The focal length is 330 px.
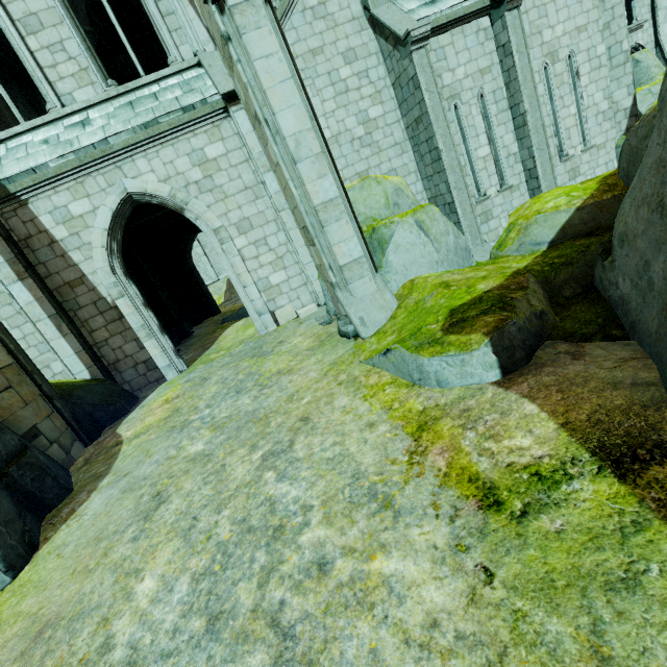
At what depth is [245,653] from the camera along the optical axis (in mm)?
2061

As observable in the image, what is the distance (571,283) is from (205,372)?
8006mm

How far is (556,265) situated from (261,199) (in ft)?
24.0

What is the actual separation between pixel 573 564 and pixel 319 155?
18.7ft

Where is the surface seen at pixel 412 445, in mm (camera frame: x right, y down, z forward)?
(728, 1037, 3086)

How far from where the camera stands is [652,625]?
146 centimetres

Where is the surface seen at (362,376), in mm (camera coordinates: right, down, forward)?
(408, 616, 4750)

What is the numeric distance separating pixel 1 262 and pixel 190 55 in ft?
23.1

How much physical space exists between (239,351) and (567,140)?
12989mm

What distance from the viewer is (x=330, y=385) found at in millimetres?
4930

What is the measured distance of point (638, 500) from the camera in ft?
6.29

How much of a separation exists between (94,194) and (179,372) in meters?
5.06

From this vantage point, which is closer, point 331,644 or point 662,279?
point 331,644

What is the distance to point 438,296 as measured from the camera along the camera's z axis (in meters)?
5.05

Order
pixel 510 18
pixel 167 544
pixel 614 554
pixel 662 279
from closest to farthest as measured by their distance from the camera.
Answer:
pixel 614 554
pixel 662 279
pixel 167 544
pixel 510 18

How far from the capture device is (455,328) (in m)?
3.78

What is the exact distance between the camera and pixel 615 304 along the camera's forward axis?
3.88m

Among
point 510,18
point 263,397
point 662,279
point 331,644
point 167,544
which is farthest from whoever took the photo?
point 510,18

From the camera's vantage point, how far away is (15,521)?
4207 millimetres

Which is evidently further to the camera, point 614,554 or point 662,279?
point 662,279

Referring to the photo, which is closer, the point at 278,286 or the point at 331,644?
the point at 331,644

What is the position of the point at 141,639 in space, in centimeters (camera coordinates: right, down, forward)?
(-142, 225, 246)

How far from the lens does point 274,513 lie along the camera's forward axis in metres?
3.04
